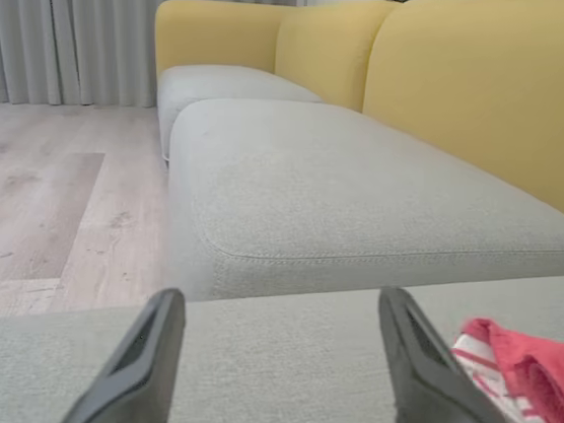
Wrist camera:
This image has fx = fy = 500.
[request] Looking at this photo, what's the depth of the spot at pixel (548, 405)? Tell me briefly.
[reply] Roughly 22.7cm.
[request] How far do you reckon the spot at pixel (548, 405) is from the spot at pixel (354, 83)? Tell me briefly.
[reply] Approximately 154.9cm.
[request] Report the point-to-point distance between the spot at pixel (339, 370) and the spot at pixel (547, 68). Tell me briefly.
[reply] Just about 79.9cm.
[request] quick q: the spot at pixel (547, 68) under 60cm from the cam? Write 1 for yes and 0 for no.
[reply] 0
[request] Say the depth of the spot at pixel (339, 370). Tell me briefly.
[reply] Estimated at 27.5cm.
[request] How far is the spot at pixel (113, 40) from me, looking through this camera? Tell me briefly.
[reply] Roughly 332.7cm from the viewpoint.
